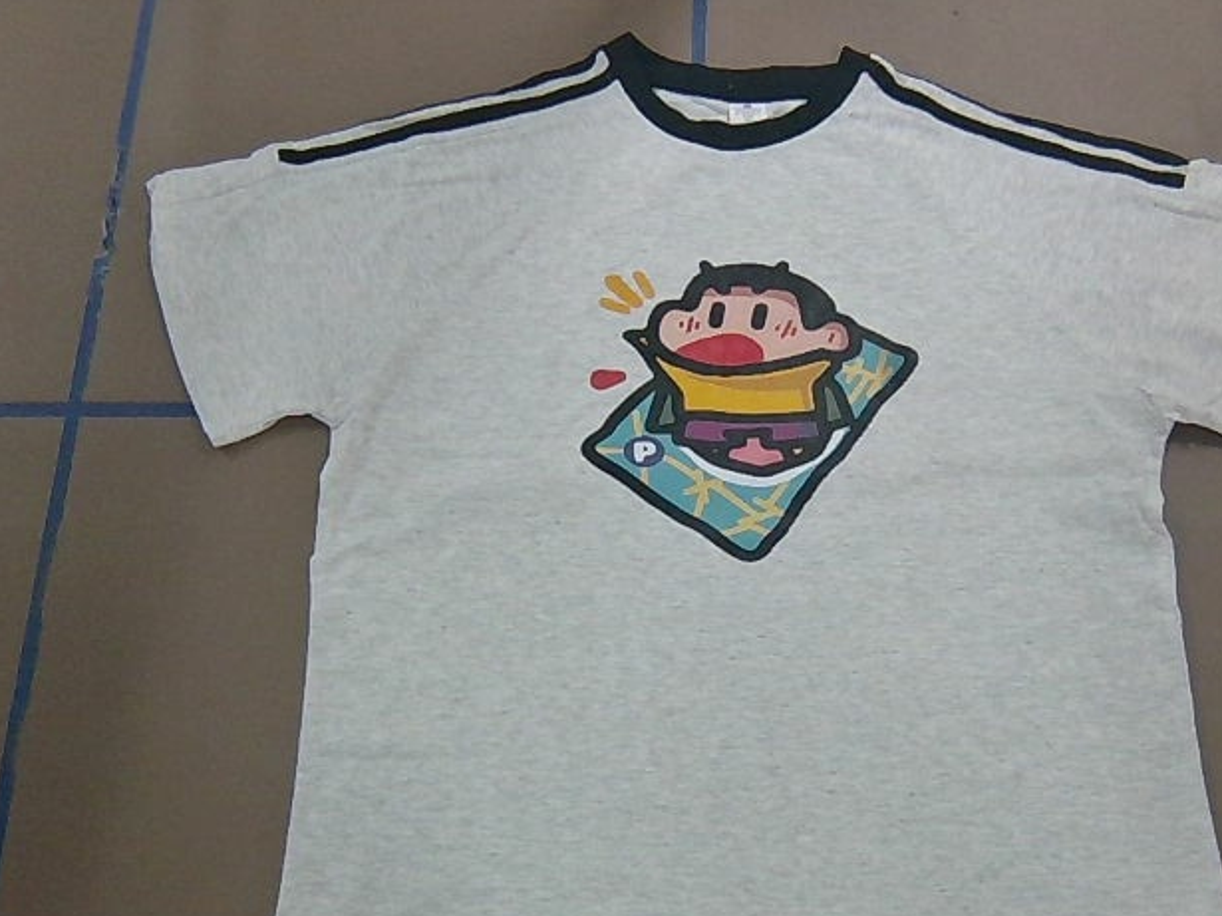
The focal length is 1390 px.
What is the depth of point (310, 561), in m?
0.86
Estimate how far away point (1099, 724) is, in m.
0.83
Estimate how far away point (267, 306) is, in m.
0.92
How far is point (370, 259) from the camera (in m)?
0.93
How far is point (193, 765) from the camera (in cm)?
81.6
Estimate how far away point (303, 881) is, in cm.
78.8
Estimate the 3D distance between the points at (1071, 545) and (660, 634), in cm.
26.1
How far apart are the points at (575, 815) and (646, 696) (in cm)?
8.2
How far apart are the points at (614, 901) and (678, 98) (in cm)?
55.7
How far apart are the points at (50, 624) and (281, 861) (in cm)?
21.2
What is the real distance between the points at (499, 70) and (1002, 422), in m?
0.44
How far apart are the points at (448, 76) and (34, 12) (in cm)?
31.1
